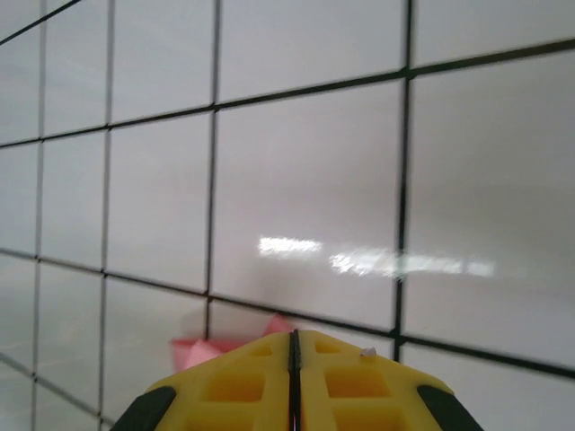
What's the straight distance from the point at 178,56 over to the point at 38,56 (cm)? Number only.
18.2
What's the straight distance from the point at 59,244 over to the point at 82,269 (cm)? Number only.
3.8
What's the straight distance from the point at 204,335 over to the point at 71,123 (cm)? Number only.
19.6
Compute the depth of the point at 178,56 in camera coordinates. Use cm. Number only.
20.2
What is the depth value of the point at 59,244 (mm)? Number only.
276
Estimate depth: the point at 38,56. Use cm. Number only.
29.7
